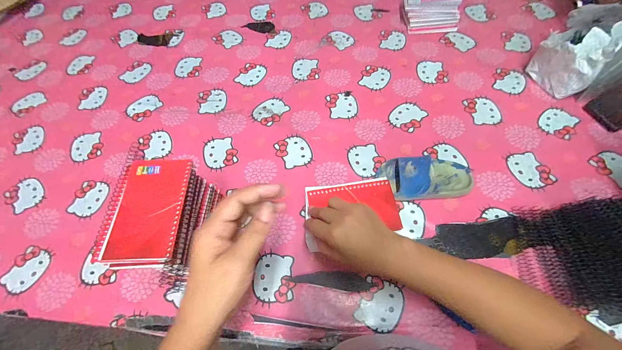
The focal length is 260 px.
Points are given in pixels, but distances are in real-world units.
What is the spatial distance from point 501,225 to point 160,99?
80.0cm

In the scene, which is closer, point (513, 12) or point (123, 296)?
point (123, 296)

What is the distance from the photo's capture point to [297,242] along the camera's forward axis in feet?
1.558

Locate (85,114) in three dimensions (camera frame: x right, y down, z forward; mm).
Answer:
(-560, -150, 650)

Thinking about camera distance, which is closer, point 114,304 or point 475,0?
point 114,304

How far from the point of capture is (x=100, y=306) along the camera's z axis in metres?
0.438

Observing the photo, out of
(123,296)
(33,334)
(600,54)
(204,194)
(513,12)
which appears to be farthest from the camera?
(33,334)

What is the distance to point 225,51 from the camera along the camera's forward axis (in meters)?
0.733

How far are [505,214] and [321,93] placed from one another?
1.499ft

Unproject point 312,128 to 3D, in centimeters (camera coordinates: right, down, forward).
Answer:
(0.3, -10.6, 59.6)

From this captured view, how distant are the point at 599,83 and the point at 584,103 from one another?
0.147 feet

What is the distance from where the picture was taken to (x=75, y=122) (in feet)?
2.084

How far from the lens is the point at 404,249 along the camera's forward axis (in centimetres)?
30.5

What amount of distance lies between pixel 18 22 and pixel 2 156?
22.59 inches

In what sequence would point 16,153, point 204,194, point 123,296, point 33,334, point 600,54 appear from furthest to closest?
point 33,334 → point 16,153 → point 600,54 → point 123,296 → point 204,194

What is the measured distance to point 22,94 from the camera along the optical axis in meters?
0.696

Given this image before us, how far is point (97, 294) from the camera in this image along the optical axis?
1.470ft

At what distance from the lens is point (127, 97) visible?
67.4 centimetres

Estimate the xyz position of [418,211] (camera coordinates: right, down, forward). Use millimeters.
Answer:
(203, 68, 491)

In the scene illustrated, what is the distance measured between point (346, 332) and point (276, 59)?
2.155 feet

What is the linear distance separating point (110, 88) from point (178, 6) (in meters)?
0.372

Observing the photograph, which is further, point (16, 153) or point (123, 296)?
point (16, 153)

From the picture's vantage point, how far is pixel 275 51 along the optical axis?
0.728m
